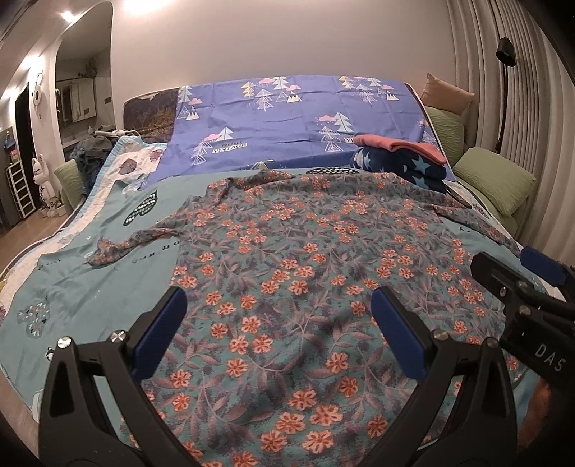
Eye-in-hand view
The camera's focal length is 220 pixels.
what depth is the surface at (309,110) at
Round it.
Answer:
39 inches.
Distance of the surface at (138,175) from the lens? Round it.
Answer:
35 inches.
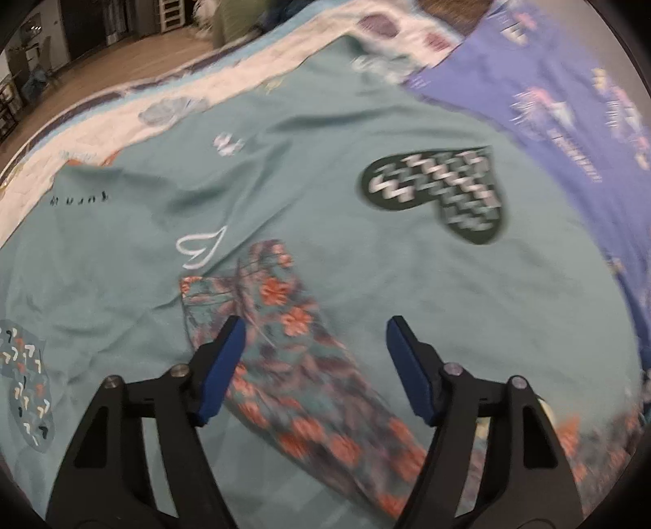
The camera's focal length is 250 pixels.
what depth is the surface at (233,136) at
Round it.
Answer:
9 inches.
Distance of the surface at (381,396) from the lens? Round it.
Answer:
4 inches.
